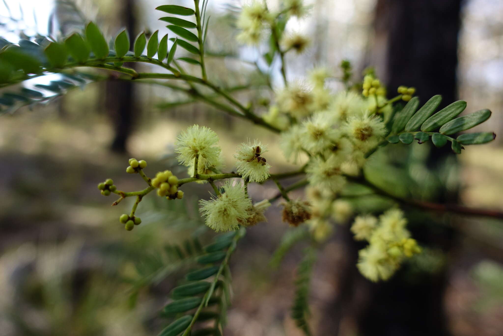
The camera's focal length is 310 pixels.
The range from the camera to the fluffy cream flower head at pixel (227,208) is 2.6 in.
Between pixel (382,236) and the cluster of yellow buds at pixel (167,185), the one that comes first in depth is the cluster of yellow buds at pixel (167,185).
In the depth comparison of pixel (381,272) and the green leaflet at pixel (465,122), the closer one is the green leaflet at pixel (465,122).
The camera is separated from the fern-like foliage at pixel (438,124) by 2.6 in.
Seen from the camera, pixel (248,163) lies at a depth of 2.5 in.
